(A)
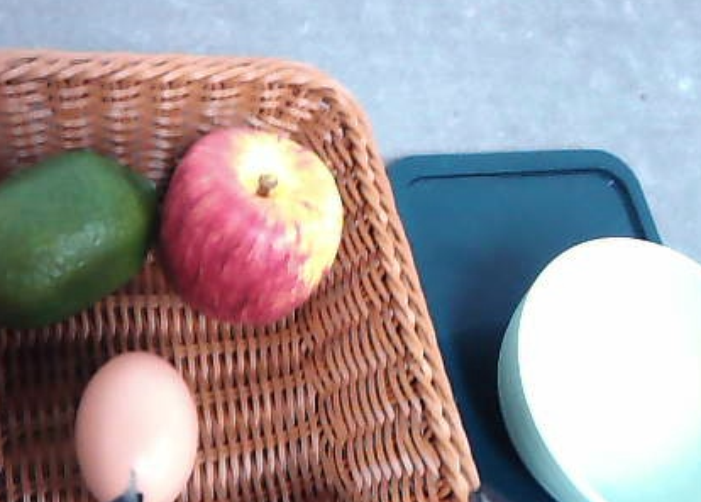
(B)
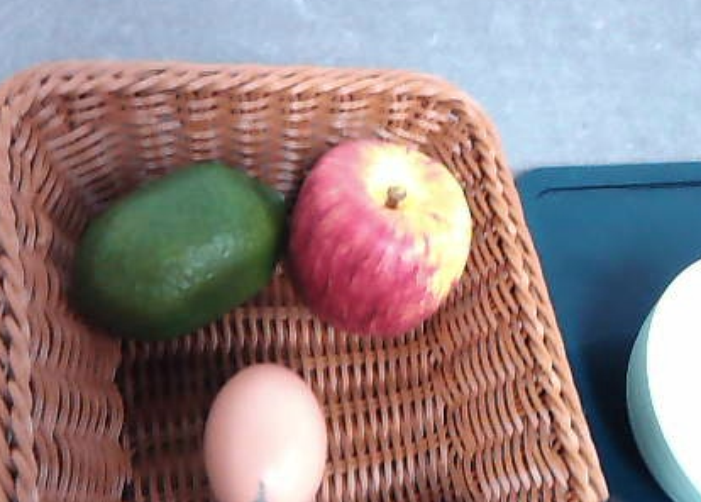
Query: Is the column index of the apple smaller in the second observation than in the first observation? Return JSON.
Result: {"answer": "no"}
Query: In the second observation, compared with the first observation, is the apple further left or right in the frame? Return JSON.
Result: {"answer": "right"}
